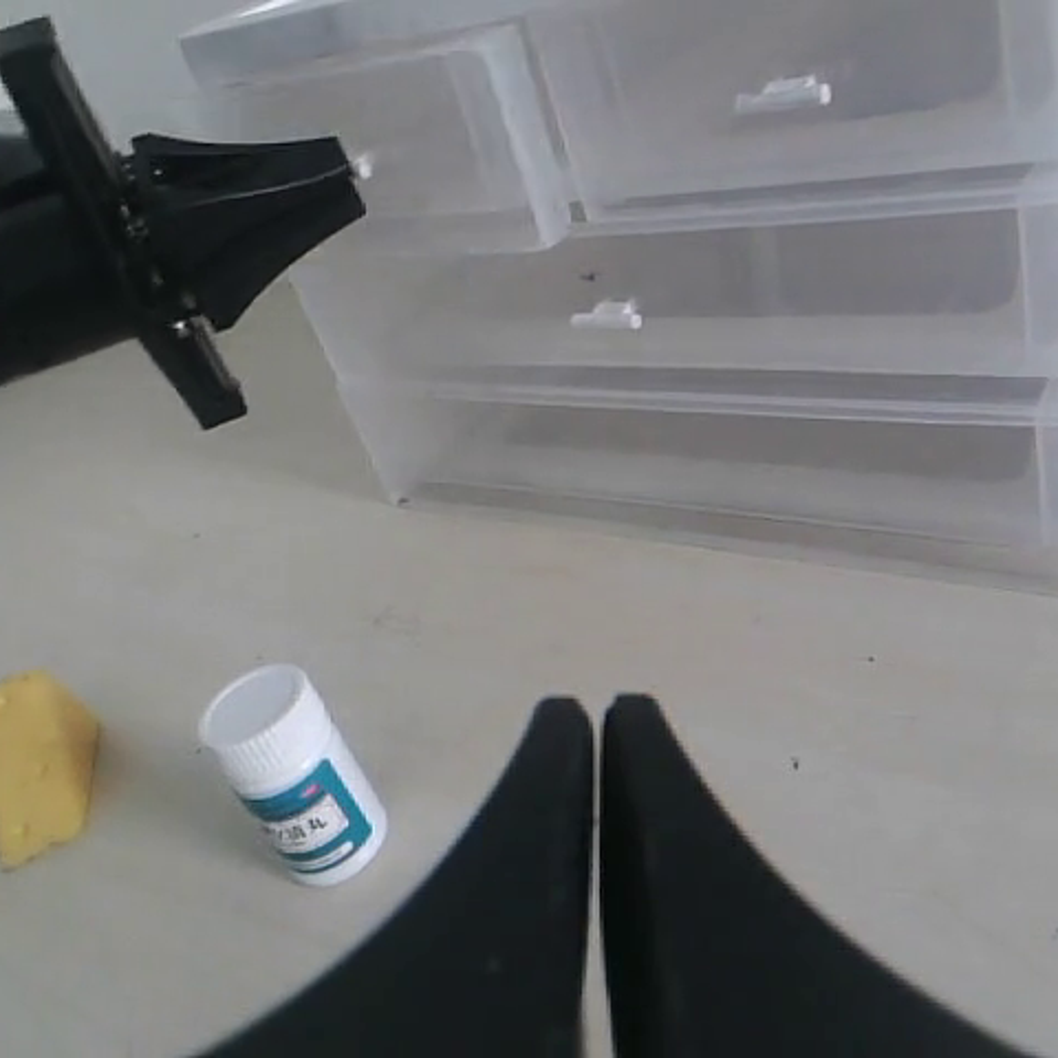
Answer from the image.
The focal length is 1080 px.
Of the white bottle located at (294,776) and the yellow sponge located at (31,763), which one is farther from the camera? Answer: That's the yellow sponge.
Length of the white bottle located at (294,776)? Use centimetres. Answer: It's 8cm long.
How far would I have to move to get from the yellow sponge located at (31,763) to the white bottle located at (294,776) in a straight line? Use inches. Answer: Just about 6in.
